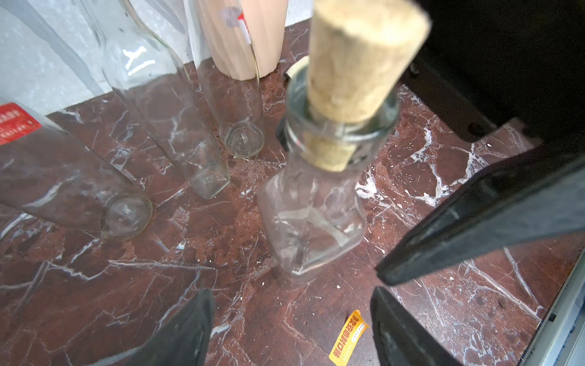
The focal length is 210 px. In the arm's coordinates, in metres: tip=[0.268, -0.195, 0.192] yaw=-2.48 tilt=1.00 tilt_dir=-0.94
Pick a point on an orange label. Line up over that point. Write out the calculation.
Orange label: pixel (354, 327)
Where the gripper would land: (285, 306)
Offset right in the image ~ 0.082 m
Offset up in the image ~ -0.021 m
Image right, in the arm's axes = (cos(yaw), sin(yaw)) = (cos(-2.48), sin(-2.48)) = (-0.789, -0.614)
Image up, in the arm's axes = (-sin(yaw), cos(yaw)) = (0.614, -0.789)
Move = offset right * image right + offset up * image up = 0.082 * (-0.789, -0.614) + (-0.021) * (0.614, -0.789) = (-0.078, -0.034) m
Target = tip + move = (0.268, -0.195) + (-0.078, -0.034) = (0.190, -0.229) m
Length of the move = sqrt((-0.078)**2 + (-0.034)**2) = 0.085 m
Lined up before moving (within 0.02 m)? 0.085 >= 0.02, so no
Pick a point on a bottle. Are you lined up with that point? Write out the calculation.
Bottle: pixel (59, 183)
Where the gripper would land: (285, 306)
Offset right in the image ~ -0.209 m
Offset up in the image ~ 0.090 m
Image right, in the arm's axes = (cos(yaw), sin(yaw)) = (cos(-2.48), sin(-2.48)) = (-0.789, -0.614)
Image up, in the arm's axes = (-sin(yaw), cos(yaw)) = (0.614, -0.789)
Move = offset right * image right + offset up * image up = -0.209 * (-0.789, -0.614) + 0.090 * (0.614, -0.789) = (0.220, 0.057) m
Target = tip + move = (0.268, -0.195) + (0.220, 0.057) = (0.488, -0.138) m
Length of the move = sqrt(0.220**2 + 0.057**2) = 0.227 m
Lined up (within 0.02 m)? 0.227 >= 0.02, so no
